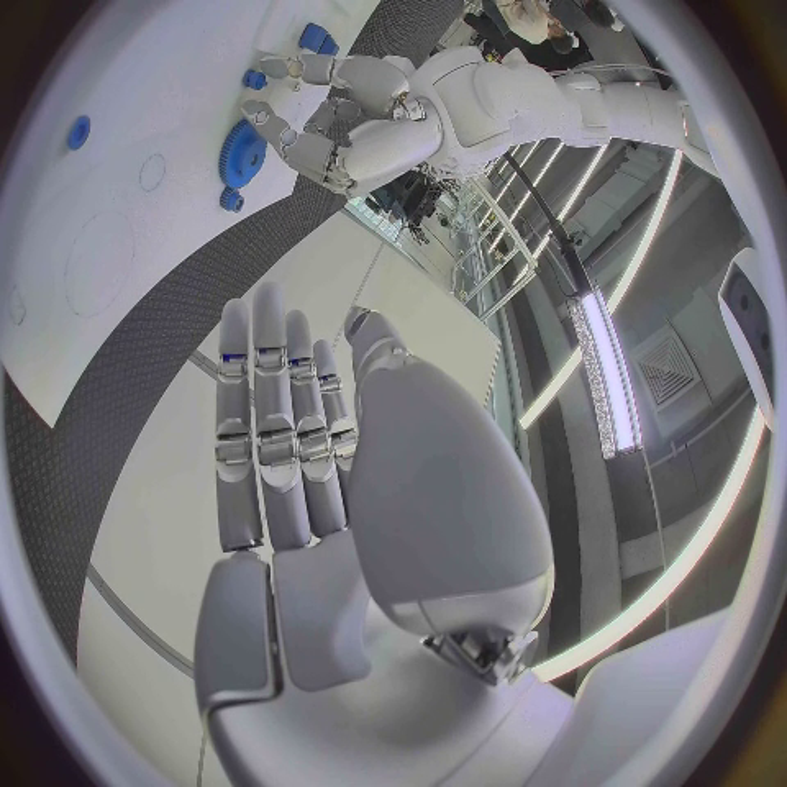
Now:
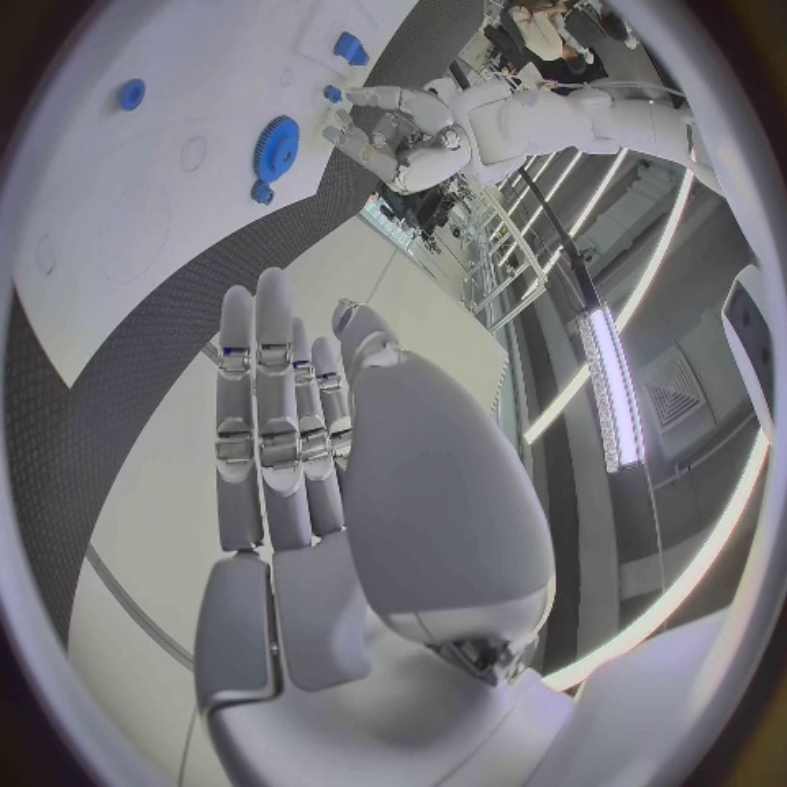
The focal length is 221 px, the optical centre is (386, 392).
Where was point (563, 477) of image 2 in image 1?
[560, 461]
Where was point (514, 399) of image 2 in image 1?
[507, 385]
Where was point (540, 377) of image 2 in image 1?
[533, 362]
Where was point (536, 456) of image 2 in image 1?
[532, 441]
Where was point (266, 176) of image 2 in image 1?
[234, 182]
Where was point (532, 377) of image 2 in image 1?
[525, 363]
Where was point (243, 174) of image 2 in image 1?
[209, 184]
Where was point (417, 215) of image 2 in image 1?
[403, 206]
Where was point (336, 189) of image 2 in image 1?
[315, 187]
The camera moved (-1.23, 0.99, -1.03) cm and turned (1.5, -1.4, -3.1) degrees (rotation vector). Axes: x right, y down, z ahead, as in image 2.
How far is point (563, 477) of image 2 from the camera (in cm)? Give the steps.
Match in image 1: (560, 461)
Lens distortion: too large to triangulate
Estimated depth ≈ 153.7 cm
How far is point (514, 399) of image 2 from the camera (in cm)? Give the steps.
Match in image 1: (507, 385)
Lens distortion: too large to triangulate
Estimated depth ≈ 211.5 cm
